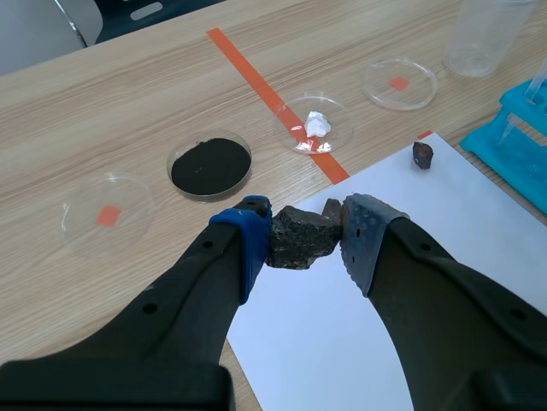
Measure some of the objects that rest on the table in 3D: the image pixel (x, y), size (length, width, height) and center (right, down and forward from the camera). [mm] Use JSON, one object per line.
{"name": "clear petri dish", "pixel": [313, 122], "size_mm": [88, 86, 15], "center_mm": [45, -99, 382]}

